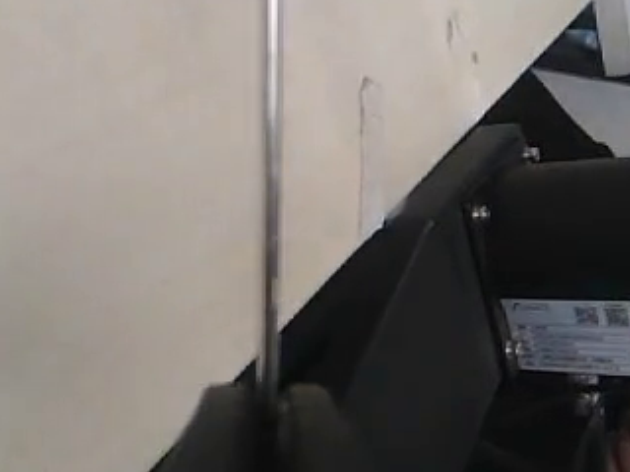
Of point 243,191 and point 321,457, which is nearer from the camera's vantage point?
point 321,457

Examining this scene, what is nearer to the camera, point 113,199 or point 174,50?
point 113,199

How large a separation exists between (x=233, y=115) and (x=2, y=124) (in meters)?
0.10

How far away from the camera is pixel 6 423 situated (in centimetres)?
24.2

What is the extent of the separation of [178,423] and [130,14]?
125 millimetres

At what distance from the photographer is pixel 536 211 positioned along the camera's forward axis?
0.43m

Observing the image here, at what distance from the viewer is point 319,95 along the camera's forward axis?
1.245 feet

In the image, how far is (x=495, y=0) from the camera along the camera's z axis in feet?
1.82

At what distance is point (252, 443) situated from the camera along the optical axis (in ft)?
0.33

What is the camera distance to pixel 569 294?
0.43 meters

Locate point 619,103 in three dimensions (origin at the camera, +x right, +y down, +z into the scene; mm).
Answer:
(479, -211, 1563)

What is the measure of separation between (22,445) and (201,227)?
9.4cm

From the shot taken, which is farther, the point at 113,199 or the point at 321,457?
the point at 113,199

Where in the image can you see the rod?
(272, 63)

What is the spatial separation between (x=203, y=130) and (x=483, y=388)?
207 millimetres

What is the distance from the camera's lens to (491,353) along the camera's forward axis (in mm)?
454

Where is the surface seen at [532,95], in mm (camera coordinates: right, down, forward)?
(230, -150, 1040)

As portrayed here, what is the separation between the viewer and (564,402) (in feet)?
1.56
